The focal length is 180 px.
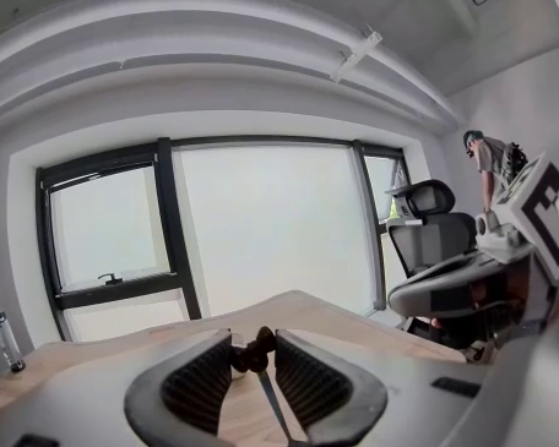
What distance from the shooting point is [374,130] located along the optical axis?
156.5 centimetres

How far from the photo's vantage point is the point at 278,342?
0.090 metres

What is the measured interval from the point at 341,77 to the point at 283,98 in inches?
18.09

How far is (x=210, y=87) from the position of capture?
3.005ft

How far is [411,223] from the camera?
790 millimetres

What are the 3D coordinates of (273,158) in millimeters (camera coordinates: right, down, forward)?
(-36, -515, 1438)

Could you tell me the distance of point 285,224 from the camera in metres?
1.411

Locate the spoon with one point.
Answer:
(269, 398)

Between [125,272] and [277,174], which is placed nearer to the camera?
[125,272]

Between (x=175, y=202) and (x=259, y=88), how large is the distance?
893 mm

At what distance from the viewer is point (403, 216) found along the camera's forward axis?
2.684 ft

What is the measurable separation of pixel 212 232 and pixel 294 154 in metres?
0.924

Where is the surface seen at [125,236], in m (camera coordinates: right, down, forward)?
(-0.952, 0.069, 0.916)

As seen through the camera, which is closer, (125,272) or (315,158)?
(125,272)

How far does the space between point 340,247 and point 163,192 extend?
1.450 meters

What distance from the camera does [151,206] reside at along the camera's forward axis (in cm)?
100.6

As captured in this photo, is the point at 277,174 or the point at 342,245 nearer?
the point at 277,174

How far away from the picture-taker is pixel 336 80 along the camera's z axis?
114.8 centimetres
